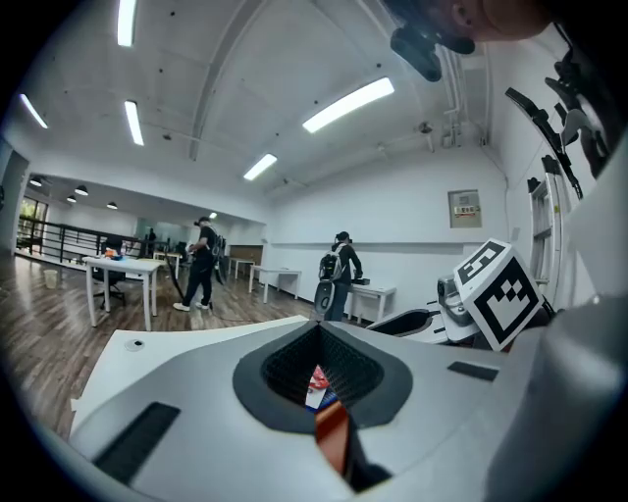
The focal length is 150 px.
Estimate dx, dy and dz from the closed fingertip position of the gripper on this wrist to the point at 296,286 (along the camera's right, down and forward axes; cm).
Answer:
(-48.1, 89.8, 348.9)

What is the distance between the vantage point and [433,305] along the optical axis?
0.15 m

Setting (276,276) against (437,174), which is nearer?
(437,174)

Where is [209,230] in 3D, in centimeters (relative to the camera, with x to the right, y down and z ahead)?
(-166.1, -27.5, 202.7)

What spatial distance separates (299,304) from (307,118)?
11.857 feet

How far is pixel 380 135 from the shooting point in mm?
2052

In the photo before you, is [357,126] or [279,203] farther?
[279,203]

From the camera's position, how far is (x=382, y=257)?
2370 mm

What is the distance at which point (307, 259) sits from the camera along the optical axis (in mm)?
3513

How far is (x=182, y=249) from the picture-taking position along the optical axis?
4.21m

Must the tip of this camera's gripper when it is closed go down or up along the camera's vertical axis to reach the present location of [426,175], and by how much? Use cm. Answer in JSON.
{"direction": "up", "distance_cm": 121.0}

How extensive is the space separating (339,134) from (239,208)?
10.495 ft

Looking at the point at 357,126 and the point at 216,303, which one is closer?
the point at 357,126

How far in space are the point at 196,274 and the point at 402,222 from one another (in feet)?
10.75

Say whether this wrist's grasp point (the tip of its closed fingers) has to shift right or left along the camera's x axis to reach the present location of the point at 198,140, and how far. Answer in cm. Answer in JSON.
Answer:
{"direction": "left", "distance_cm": 206.8}

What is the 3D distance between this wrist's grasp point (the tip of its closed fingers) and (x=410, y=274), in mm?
2436

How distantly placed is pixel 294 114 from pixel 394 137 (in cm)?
170.6

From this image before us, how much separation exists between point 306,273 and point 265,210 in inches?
96.46

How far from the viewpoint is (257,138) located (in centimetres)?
246.1

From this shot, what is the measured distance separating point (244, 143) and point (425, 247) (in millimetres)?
3878

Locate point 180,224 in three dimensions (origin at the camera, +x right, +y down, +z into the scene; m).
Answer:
(-4.523, -0.817, 3.904)

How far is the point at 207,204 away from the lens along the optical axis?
329.0 cm

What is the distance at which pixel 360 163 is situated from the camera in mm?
2653

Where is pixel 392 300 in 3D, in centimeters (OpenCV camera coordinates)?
(124.3, 84.3, 217.5)

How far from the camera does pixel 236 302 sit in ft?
8.70

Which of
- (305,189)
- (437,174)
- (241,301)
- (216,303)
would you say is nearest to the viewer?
(437,174)

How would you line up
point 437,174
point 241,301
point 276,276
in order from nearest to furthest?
1. point 437,174
2. point 241,301
3. point 276,276
